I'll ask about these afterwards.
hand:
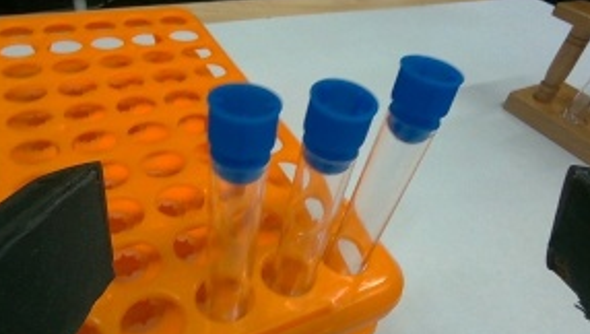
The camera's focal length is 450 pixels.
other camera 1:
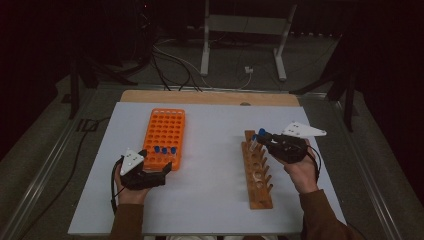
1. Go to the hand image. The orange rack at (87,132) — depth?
0.191 m.
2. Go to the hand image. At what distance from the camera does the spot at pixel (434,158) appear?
0.294 m.
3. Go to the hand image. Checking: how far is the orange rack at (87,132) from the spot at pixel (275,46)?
0.226 m.
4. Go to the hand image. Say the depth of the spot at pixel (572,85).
0.405 m.
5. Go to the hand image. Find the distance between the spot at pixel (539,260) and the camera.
0.237 m.
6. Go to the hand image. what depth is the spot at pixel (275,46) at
0.385 m.
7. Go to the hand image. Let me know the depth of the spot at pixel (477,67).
0.411 m.
